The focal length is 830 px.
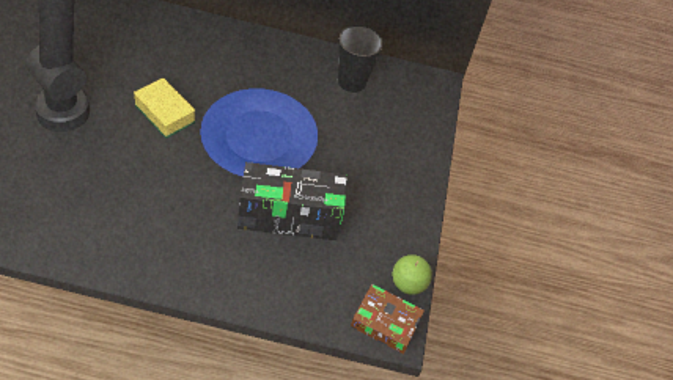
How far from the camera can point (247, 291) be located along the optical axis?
129.4 cm

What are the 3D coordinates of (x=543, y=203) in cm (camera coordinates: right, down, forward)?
(58.2, 3.8, 233.4)

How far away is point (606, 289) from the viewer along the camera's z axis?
7.196 feet

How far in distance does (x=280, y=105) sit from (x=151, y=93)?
22.9cm

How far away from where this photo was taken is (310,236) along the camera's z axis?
136.1 centimetres

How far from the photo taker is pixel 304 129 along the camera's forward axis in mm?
1482

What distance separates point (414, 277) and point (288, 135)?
1.192 feet

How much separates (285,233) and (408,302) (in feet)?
0.75

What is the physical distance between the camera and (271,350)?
1.97m

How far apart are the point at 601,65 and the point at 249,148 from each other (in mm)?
1660

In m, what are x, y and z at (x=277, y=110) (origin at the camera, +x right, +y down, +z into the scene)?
(-0.107, -0.144, 1.505)

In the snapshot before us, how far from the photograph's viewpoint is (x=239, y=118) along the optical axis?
1.49 metres

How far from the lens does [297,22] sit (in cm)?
168.8

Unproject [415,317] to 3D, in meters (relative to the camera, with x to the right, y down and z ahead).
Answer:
(0.120, 0.194, 1.274)

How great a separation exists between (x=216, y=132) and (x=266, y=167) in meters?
0.17

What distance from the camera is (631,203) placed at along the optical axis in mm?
2377

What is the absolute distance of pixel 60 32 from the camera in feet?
4.16
